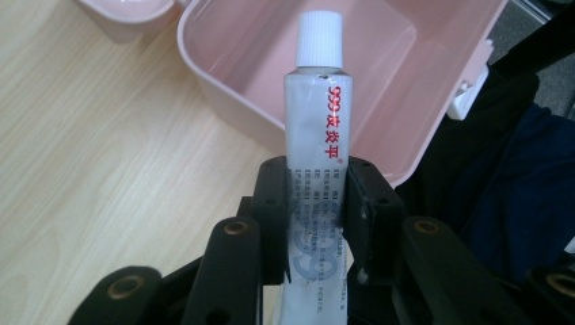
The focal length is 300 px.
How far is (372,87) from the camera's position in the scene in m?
0.313

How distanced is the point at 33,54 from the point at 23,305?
0.705 feet

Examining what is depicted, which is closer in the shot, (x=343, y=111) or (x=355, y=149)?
(x=343, y=111)

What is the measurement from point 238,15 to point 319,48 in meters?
0.192

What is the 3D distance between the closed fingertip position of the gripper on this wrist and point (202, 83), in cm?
9.8

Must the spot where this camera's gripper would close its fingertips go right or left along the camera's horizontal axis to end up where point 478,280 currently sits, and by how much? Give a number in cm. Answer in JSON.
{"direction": "right", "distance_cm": 2.6}

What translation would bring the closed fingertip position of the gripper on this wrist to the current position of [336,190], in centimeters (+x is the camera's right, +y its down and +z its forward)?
(0.7, 0.2, -1.7)

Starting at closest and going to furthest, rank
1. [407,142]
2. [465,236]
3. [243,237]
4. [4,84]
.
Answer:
[243,237] < [407,142] < [4,84] < [465,236]

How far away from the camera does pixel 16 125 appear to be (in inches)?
9.88

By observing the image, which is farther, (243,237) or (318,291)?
(318,291)

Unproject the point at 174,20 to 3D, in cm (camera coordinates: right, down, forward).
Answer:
(-10.7, -13.5, 27.7)

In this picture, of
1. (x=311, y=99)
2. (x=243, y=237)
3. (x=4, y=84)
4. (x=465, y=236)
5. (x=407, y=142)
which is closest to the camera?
(x=243, y=237)

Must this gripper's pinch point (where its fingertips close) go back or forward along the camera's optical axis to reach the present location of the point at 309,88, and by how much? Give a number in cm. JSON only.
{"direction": "back", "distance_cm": 2.4}

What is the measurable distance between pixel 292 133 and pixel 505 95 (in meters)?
0.431

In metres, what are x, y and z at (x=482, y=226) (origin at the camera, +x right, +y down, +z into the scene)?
(0.236, 0.078, 0.356)

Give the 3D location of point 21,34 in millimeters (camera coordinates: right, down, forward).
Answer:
(-231, -111, 254)

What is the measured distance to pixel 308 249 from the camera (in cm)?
9.8

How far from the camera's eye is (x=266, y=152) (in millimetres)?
290

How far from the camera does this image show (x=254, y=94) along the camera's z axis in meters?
0.289

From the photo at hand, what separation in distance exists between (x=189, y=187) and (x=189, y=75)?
0.350 feet

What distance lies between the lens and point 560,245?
341mm

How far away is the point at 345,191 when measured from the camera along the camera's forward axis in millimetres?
97

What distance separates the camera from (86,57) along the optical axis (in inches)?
10.34

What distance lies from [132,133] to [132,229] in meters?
0.087

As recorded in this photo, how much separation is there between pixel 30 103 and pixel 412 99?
327mm

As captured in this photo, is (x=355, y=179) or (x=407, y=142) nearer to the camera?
(x=355, y=179)

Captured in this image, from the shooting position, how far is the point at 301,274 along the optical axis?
0.100 m
